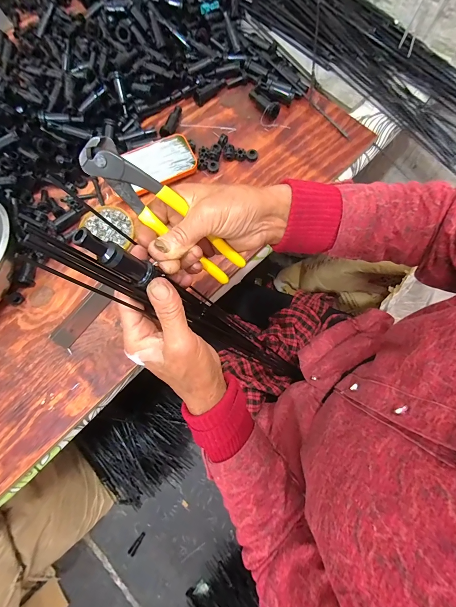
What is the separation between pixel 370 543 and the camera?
6.65 inches

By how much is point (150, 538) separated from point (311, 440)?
1.037 m

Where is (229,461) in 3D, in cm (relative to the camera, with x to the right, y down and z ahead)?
(0.1, 15.1, 27.3)

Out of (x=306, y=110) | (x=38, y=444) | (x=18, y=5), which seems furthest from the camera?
(x=18, y=5)

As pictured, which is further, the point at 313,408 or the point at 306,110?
the point at 306,110

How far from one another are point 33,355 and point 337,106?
2.138 feet

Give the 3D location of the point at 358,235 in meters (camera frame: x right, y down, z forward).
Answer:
(0.135, -0.071, 0.294)

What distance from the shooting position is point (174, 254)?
24.5 cm

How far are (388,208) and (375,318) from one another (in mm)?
304

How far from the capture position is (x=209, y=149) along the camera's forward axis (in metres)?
0.483

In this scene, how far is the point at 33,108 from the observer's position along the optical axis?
1.586 ft

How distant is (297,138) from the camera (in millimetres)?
502

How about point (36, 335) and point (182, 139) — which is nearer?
point (36, 335)

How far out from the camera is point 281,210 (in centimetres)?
26.4

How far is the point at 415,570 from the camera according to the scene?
0.148 meters

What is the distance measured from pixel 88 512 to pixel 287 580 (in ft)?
3.048

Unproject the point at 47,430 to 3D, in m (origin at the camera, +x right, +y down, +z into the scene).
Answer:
(-0.243, 0.171, 0.385)

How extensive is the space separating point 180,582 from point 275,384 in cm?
95.7

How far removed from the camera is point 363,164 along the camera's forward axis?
52.2cm

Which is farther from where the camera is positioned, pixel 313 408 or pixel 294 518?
pixel 313 408

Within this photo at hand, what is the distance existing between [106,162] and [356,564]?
32.8 cm

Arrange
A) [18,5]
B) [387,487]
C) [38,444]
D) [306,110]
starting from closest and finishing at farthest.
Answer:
[387,487], [38,444], [306,110], [18,5]

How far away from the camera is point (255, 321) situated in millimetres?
682
